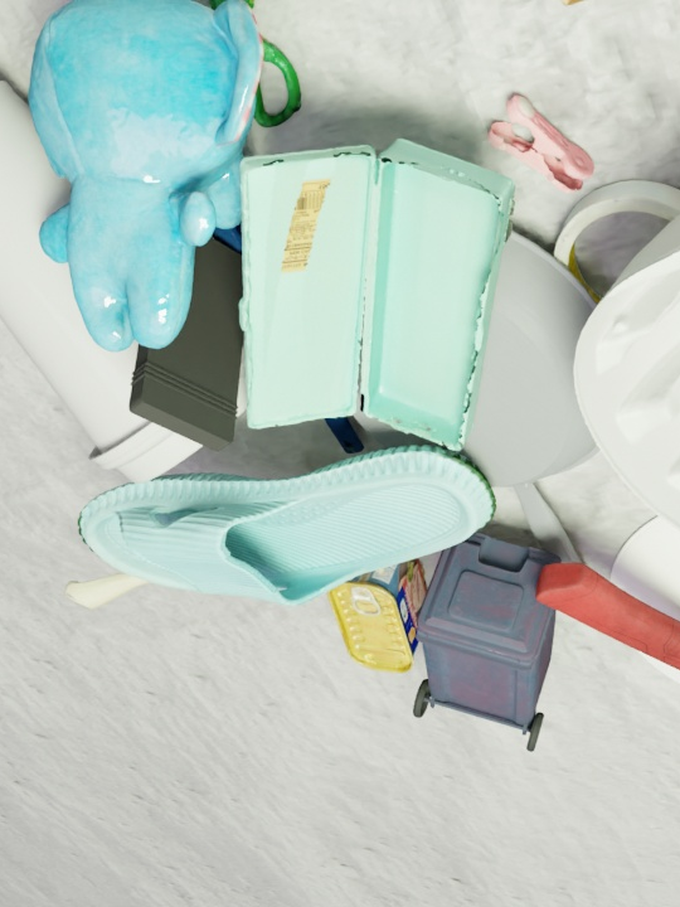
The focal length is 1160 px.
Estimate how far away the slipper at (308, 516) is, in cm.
72.5
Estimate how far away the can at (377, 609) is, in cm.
86.3
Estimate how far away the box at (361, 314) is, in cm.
61.4
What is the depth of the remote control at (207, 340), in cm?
63.8
